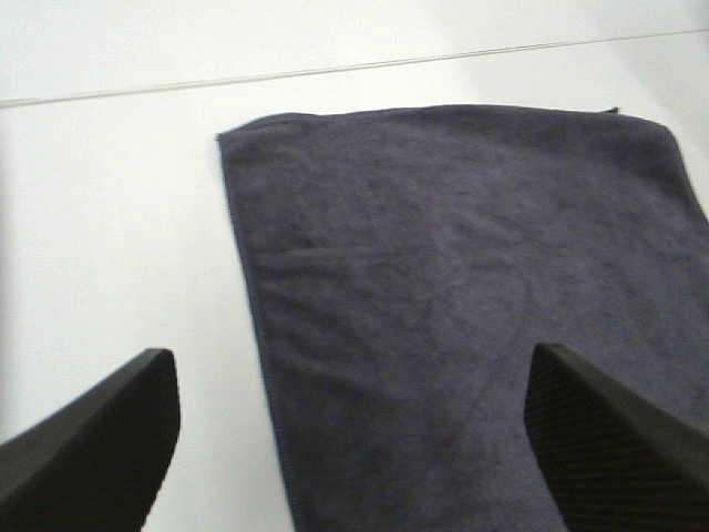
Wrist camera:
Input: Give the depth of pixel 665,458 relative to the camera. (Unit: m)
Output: Approximately 0.076 m
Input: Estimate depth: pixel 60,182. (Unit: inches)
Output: Approximately 14.1 in
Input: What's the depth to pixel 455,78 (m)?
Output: Approximately 0.462 m
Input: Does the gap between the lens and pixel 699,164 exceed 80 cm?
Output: Nope
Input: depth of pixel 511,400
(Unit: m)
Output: Approximately 0.320 m
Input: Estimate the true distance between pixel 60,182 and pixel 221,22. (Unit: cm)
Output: Approximately 19.2 cm
